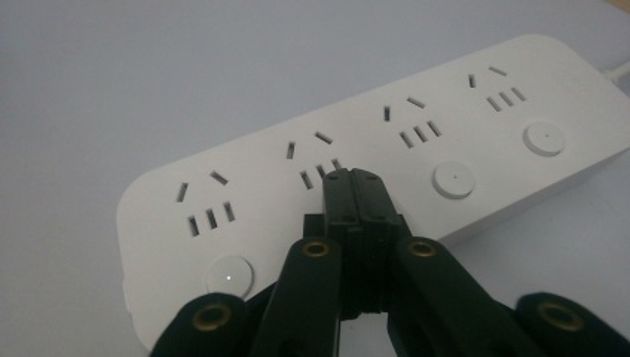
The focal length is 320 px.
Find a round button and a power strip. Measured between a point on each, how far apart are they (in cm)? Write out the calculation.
Round button: at (453, 179), depth ≈ 11.6 cm
Power strip: at (485, 131), depth ≈ 12.7 cm
Gap across the image ≈ 2.5 cm
Depth gap = 12.7 - 11.6 = 1.1 cm
Straight-line distance = sqrt(gap across the image^2 + depth gap^2) = sqrt(2.5^2 + 1.1^2) = 2.7 cm
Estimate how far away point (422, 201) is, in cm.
11.3
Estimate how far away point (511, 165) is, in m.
0.119
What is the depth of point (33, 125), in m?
0.170
